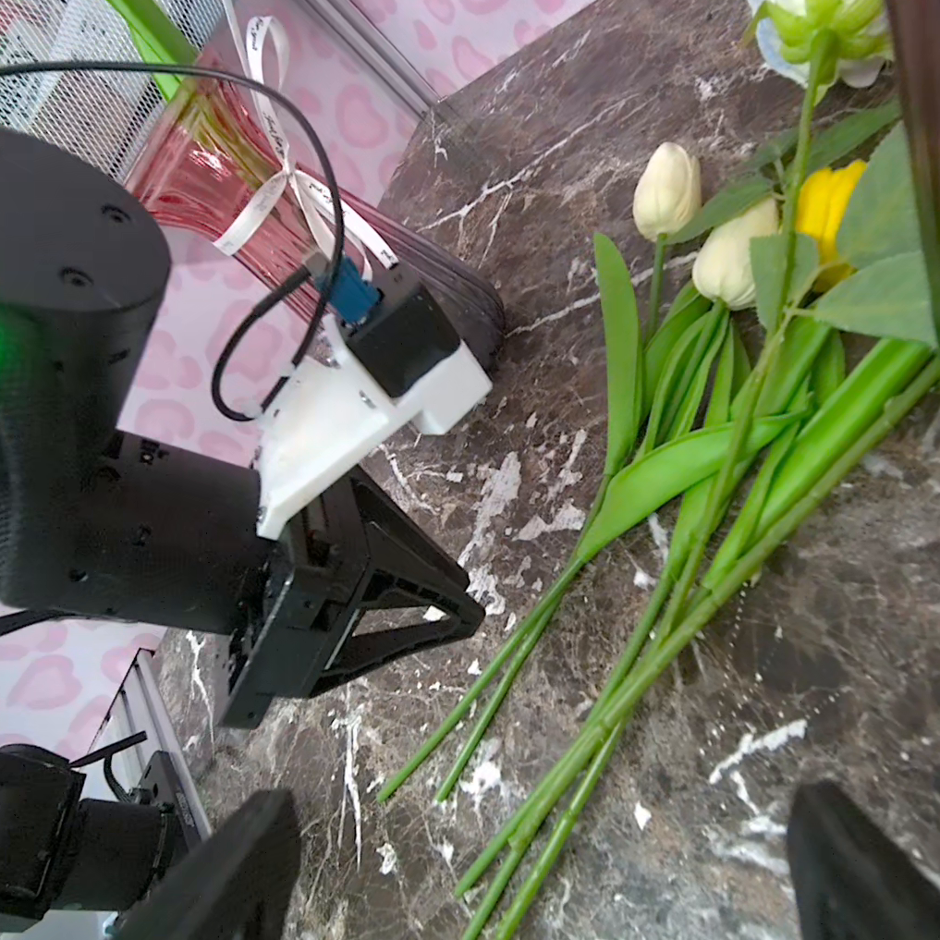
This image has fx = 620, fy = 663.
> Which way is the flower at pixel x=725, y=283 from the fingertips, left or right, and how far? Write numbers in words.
Right: eight centimetres.
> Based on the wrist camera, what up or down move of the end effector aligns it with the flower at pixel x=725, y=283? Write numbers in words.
Up: four centimetres.
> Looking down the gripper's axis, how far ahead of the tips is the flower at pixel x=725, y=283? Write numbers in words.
Twenty-one centimetres.
